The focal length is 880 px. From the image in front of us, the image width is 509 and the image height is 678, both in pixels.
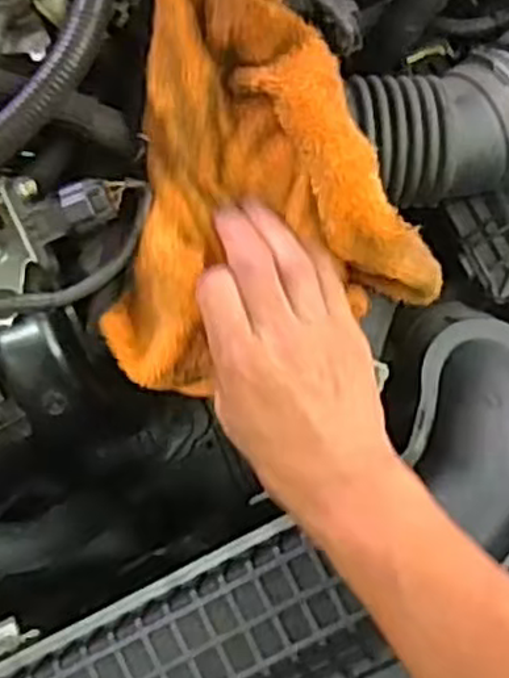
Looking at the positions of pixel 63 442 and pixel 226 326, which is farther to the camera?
pixel 63 442

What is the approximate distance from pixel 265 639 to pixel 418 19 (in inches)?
14.37

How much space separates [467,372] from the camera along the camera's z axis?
1.740 feet

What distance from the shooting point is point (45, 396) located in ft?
1.729

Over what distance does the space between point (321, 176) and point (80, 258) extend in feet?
0.606

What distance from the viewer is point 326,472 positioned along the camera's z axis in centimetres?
45.1

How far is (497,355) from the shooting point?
1.758 ft

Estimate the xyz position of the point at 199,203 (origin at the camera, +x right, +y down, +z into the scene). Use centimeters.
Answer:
(-3.0, -7.5, 47.8)

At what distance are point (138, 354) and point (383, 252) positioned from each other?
14.5 centimetres

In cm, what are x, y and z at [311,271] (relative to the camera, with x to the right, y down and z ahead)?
(3.0, -3.6, 46.1)

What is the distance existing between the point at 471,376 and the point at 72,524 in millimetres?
445

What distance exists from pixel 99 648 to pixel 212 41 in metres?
0.342

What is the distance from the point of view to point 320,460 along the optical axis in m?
0.450

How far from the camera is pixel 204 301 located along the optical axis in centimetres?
44.8

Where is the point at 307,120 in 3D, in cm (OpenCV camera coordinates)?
(2.6, -11.0, 43.3)

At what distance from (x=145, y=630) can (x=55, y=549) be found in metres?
0.333

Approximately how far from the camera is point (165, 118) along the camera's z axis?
1.507 feet

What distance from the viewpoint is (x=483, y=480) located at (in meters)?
0.504

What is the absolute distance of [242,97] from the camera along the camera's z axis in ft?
1.513
